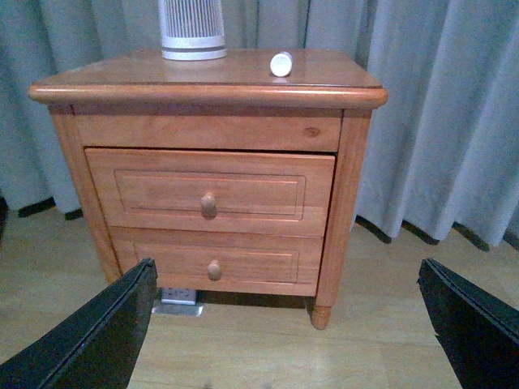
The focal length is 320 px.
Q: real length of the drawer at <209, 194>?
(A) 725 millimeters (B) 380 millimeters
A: (B)
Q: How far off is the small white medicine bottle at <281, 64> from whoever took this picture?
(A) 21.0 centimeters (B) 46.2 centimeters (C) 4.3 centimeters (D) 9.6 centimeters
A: (B)
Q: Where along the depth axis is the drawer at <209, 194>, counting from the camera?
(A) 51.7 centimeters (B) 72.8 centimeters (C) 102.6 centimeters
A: (A)
